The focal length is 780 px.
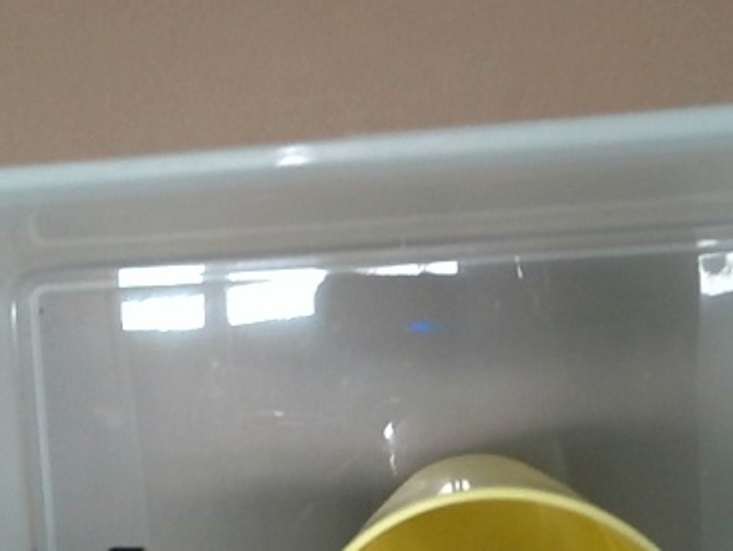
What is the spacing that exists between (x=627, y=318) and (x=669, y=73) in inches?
2.68

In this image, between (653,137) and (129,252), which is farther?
(129,252)

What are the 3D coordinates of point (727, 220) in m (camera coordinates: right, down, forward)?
(0.098, -0.015, 0.213)

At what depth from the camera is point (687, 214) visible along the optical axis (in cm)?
21.4

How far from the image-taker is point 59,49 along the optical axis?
0.234m

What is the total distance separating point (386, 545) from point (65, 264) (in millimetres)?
124

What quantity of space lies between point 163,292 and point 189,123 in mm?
50

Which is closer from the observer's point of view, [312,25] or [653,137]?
[653,137]

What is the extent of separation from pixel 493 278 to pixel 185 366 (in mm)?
92

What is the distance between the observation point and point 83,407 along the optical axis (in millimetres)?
228

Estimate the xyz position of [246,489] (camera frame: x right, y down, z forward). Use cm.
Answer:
(-3.5, 6.3, 22.4)

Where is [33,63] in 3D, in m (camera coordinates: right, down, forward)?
(-0.100, -0.063, 0.235)

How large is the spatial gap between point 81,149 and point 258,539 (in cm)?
12.6

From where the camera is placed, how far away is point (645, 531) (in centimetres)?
21.3

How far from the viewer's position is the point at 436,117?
0.222 metres

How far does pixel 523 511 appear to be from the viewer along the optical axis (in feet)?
0.702

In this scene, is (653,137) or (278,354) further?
(278,354)

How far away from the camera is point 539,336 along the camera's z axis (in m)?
0.217

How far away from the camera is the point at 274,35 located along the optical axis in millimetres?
228

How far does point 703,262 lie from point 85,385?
180 millimetres

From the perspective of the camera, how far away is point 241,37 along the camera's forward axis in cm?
22.9
